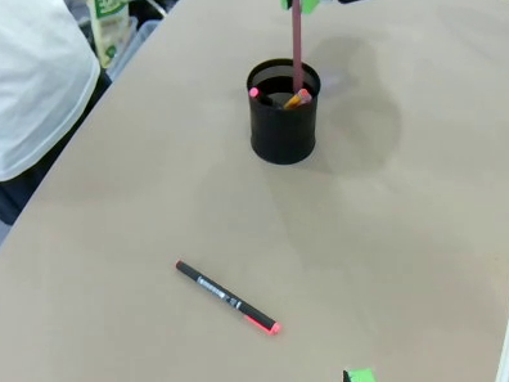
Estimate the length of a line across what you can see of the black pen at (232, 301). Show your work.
Real size ≈ 13.3 cm
Endpoints: (176, 265), (278, 331)
Size in the image = sqrt((278 - 176)^2 + (331 - 265)^2) = 121 px
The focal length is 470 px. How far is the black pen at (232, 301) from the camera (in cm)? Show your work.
Distance = focal length * real size / size in the image = 470 * 13.3 / 121 = 51.7 cm
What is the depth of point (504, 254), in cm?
47.4
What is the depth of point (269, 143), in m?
0.54
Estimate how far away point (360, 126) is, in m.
0.57
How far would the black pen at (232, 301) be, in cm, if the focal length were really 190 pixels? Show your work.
Distance = focal length * real size / size in the image = 190 * 13.3 / 121 = 20.9 cm
